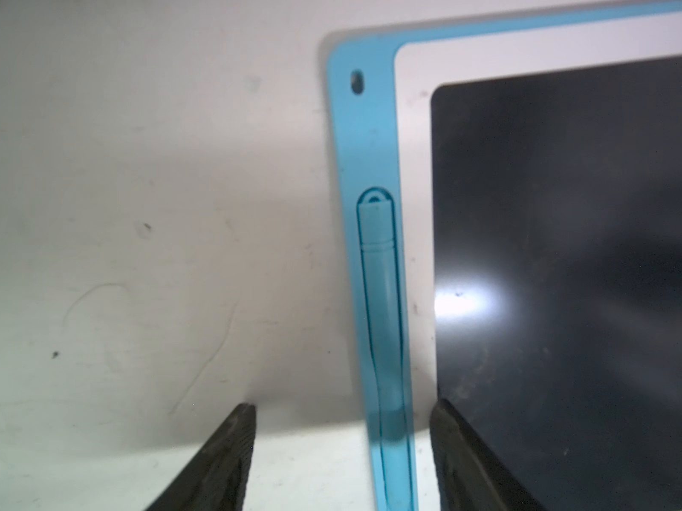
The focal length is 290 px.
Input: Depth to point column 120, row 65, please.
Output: The depth is 6.0 centimeters.
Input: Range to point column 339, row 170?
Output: Looks like 6.8 centimeters.
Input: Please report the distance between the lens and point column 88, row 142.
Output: I'd estimate 6.4 centimeters.
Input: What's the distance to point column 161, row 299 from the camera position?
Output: Somewhere near 7.6 centimeters.
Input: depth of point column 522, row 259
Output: 7.8 centimeters, roughly.
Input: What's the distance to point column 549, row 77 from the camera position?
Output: 6.5 centimeters from the camera.
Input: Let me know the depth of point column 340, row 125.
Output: Somewhere near 6.5 centimeters.
